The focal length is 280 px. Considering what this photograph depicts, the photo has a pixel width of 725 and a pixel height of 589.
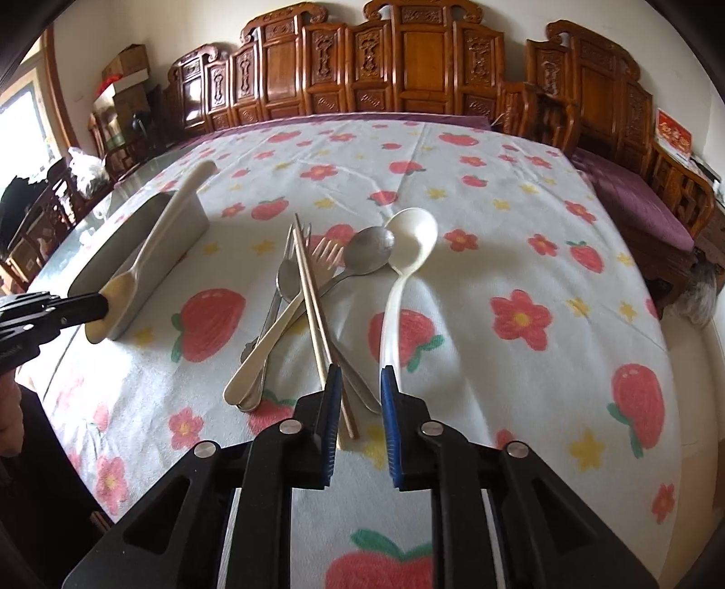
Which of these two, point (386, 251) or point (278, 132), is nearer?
point (386, 251)

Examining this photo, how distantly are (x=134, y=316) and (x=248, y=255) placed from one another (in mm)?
150

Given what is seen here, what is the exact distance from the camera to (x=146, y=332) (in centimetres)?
21.8

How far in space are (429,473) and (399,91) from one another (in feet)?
4.362

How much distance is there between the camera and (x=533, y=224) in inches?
10.52

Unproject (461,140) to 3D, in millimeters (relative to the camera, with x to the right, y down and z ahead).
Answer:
(192, -315, 441)

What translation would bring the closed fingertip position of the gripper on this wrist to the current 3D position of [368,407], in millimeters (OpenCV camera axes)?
(4, 26, 35)

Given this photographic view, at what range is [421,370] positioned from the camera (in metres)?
0.177

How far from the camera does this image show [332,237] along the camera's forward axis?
0.891ft

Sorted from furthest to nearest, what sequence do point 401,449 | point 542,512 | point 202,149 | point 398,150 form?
point 202,149
point 398,150
point 401,449
point 542,512

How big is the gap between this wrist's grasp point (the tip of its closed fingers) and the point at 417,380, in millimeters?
58

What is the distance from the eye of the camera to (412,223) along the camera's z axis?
0.777 ft

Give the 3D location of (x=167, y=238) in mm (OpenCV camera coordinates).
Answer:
(-220, -76, 256)

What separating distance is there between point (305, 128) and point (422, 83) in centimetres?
74.1

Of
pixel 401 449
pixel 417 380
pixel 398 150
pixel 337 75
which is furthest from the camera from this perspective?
pixel 337 75

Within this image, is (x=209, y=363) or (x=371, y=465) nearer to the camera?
(x=371, y=465)

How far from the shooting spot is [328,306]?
218 millimetres

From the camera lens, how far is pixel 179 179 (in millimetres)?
481

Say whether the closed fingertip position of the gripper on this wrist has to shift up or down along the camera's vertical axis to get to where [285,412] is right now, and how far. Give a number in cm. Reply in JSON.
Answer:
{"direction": "down", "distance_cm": 3.2}

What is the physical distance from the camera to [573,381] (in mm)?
154

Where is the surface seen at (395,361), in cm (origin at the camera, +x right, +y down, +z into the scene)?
(2.2, 3.7, 18.0)

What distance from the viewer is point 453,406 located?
0.159 meters

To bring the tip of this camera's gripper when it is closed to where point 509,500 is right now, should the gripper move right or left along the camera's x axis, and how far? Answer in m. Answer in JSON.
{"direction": "right", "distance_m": 0.037}

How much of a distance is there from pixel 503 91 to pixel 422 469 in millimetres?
1195

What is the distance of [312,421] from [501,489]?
0.200 feet

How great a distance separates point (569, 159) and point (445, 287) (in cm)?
68.7
